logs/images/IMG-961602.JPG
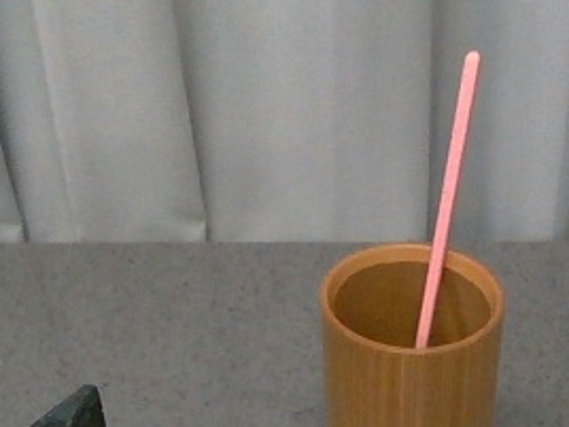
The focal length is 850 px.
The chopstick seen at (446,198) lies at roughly thirty-nine centimetres from the camera.
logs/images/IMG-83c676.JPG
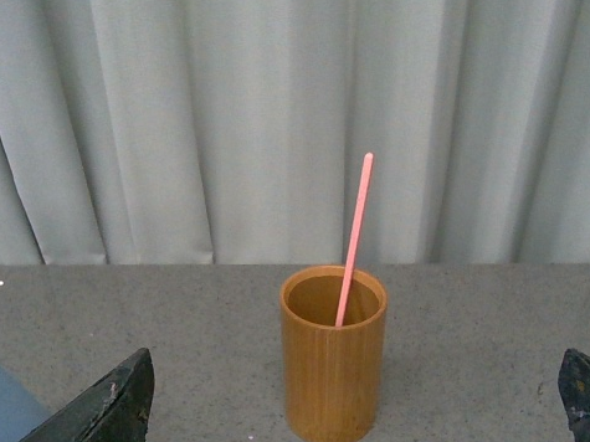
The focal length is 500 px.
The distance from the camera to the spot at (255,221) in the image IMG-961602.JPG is sixty-seven centimetres.
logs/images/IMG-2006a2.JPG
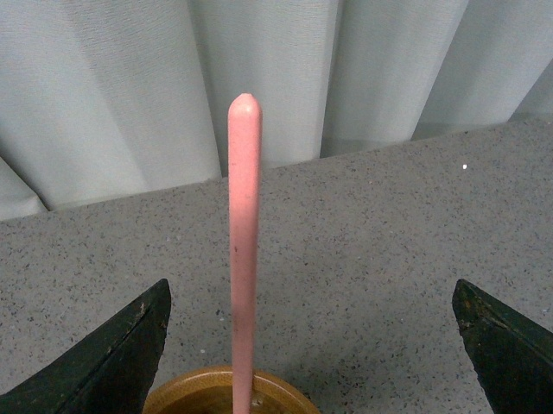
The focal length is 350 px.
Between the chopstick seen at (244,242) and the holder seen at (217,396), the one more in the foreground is the chopstick.
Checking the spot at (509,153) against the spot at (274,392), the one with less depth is the spot at (274,392).
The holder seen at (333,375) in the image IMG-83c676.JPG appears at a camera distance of thirty-six centimetres.
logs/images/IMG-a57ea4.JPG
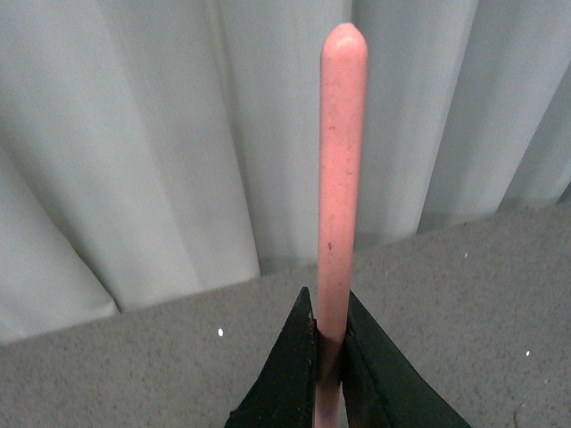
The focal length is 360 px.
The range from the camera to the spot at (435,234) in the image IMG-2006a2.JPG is thirty-one centimetres.
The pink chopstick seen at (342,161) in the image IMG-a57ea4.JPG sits seven centimetres from the camera.
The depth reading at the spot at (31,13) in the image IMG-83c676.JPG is fifty-two centimetres.
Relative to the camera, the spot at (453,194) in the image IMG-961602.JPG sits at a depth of thirty-nine centimetres.
